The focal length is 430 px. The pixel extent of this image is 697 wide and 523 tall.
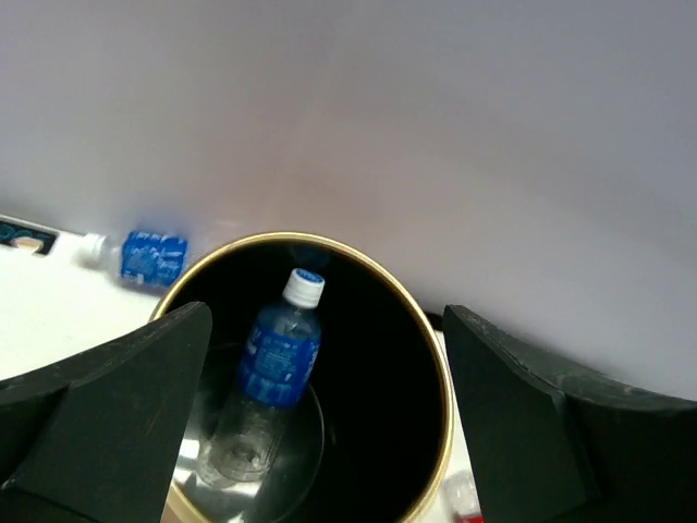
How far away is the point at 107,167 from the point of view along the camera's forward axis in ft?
1.475

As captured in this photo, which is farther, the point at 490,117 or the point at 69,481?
the point at 490,117

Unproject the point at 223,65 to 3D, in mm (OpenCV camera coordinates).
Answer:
(-97, -166, 353)

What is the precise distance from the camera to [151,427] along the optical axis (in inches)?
4.25

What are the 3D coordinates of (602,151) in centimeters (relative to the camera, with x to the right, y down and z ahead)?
(24.9, -10.8, 40.2)

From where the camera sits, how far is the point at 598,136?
0.389 meters

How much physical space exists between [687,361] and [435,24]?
0.724m

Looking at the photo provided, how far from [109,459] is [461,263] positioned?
1.753 ft

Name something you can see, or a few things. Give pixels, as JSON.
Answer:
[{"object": "tall orange-yellow cylindrical bin", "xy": [381, 414]}]

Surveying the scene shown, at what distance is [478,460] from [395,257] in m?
0.471

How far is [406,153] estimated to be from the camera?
0.430 metres

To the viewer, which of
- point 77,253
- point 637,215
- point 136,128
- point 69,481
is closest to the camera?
point 69,481

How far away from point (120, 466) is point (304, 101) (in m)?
0.347

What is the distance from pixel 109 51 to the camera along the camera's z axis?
0.342 meters

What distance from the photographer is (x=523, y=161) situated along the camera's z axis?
0.423 meters

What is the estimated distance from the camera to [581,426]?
0.212 feet

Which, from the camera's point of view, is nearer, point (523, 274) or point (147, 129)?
point (147, 129)

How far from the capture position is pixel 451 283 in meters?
0.620
